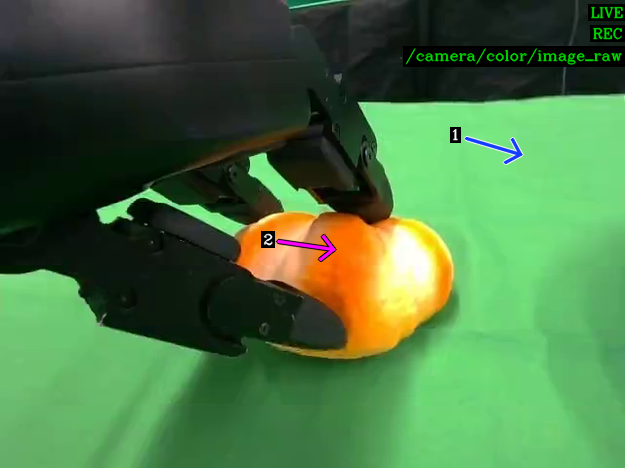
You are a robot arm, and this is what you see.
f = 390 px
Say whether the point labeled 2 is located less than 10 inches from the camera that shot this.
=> Yep.
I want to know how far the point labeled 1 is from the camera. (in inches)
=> Roughly 11.6 inches.
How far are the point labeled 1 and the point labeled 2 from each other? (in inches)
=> Roughly 9.2 inches.
